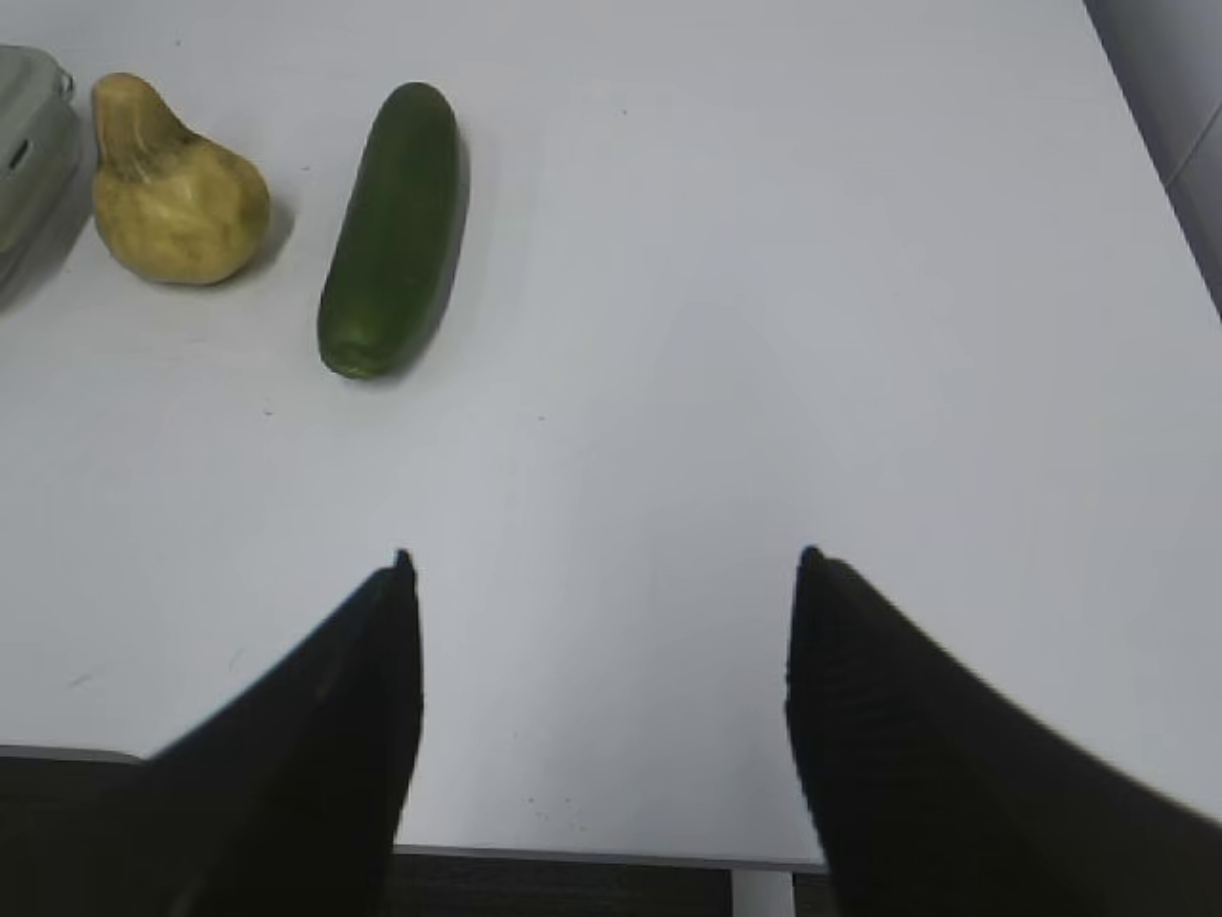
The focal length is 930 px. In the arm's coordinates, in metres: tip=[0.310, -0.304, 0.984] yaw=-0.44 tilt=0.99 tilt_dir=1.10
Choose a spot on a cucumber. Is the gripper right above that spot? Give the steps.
Cucumber: at (390, 226)
Spot straight below the gripper: (568, 858)
Gap right in the picture ≈ -0.079 m
Gap up in the picture ≈ 0.245 m
Picture right, in the arm's axes = (cos(yaw), sin(yaw)) = (cos(-0.44), sin(-0.44)) = (0.905, -0.426)
Picture up, in the arm's axes = (-sin(yaw), cos(yaw)) = (0.426, 0.905)
Move = gap right × picture right + gap up × picture up = -0.079 × (0.905, -0.426) + 0.245 × (0.426, 0.905) = (0.033, 0.255) m
Goal = tip + move = (0.310, -0.304) + (0.033, 0.255) = (0.343, -0.049) m
Distance to move = √(0.033² + 0.255²) = 0.257 m
Lined up (within 0.02 m)? 0.257 ≥ 0.02, so no
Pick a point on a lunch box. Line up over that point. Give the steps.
Lunch box: at (27, 165)
Spot straight below the gripper: (568, 858)
Gap right in the picture ≈ -0.236 m
Gap up in the picture ≈ 0.274 m
Picture right, in the arm's axes = (cos(yaw), sin(yaw)) = (cos(-0.44), sin(-0.44)) = (0.905, -0.426)
Picture up, in the arm's axes = (-sin(yaw), cos(yaw)) = (0.426, 0.905)
Move = gap right × picture right + gap up × picture up = -0.236 × (0.905, -0.426) + 0.274 × (0.426, 0.905) = (-0.097, 0.349) m
Goal = tip + move = (0.310, -0.304) + (-0.097, 0.349) = (0.213, 0.045) m
Distance to move = √((-0.097)² + 0.349²) = 0.362 m
Lined up before moving (within 0.02 m)? 0.362 ≥ 0.02, so no
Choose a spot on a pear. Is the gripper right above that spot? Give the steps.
Pear: at (176, 197)
Spot straight below the gripper: (568, 858)
Gap right in the picture ≈ -0.165 m
Gap up in the picture ≈ 0.246 m
Picture right, in the arm's axes = (cos(yaw), sin(yaw)) = (cos(-0.44), sin(-0.44)) = (0.905, -0.426)
Picture up, in the arm's axes = (-sin(yaw), cos(yaw)) = (0.426, 0.905)
Move = gap right × picture right + gap up × picture up = -0.165 × (0.905, -0.426) + 0.246 × (0.426, 0.905) = (-0.045, 0.293) m
Goal = tip + move = (0.310, -0.304) + (-0.045, 0.293) = (0.265, -0.011) m
Distance to move = √((-0.045)² + 0.293²) = 0.296 m
Lined up (within 0.02 m)? 0.296 ≥ 0.02, so no
